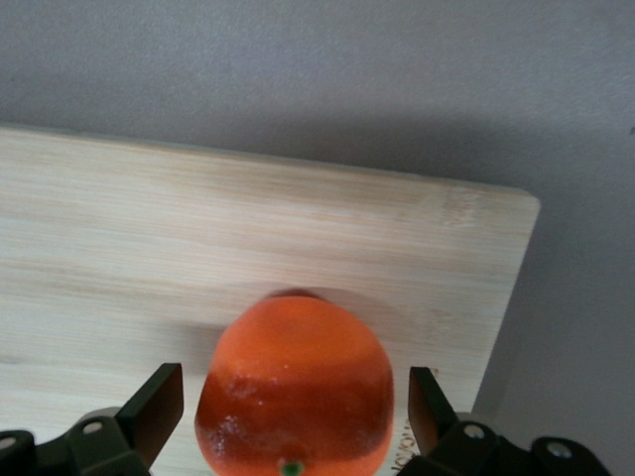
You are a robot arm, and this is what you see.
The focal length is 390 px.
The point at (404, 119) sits 15 centimeters from the camera.
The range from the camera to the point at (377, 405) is 13 centimeters.
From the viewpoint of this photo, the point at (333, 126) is 15 centimeters away.
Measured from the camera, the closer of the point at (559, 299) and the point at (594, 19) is the point at (594, 19).
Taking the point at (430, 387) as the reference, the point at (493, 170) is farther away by 3 centimeters.
